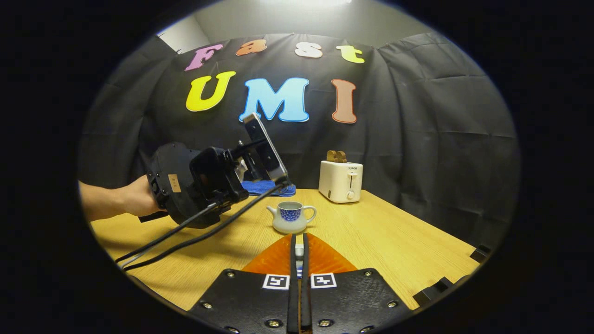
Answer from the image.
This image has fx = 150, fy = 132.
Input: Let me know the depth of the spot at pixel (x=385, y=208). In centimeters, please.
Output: around 44.3 cm
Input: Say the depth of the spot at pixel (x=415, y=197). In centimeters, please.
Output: around 55.3 cm
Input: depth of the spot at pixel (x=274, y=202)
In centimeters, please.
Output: around 52.8 cm
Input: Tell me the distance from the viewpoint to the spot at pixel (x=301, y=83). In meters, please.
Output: around 0.685 m
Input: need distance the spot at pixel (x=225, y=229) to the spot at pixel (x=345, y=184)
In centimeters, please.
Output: around 41.6 cm
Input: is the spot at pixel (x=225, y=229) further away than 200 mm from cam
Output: yes
